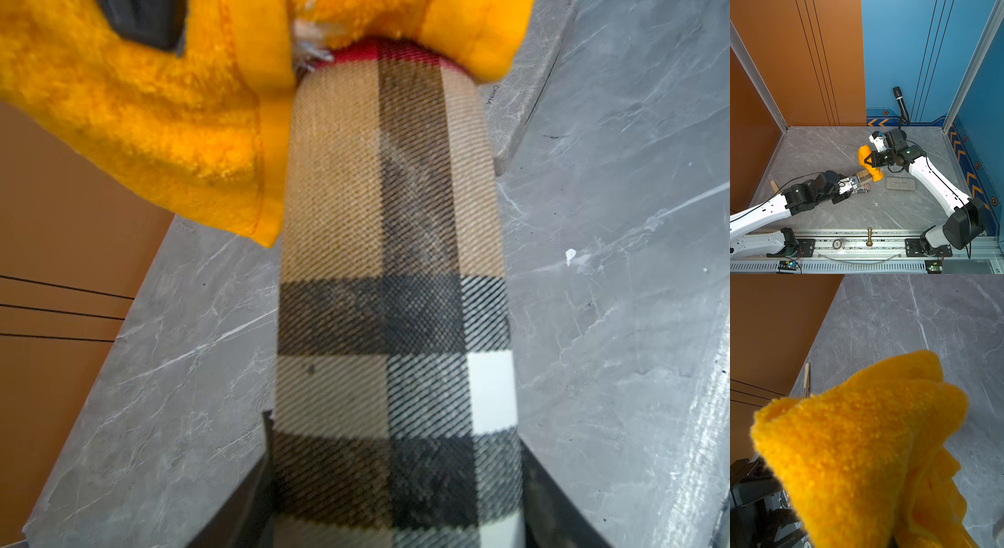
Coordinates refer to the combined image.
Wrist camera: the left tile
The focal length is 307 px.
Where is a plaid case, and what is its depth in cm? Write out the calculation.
Pixel: (388, 238)
Opposite edges: (278, 296), (506, 292)
Span in the image = √((506 - 278)² + (296 - 292)²) = 228 px
Physical span ≈ 5.4 cm
Depth = focal length · physical span / span in the image = 307 · 5.4 / 228 = 7.3 cm
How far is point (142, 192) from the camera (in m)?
0.109
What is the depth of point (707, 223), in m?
0.223
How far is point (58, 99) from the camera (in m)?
0.088
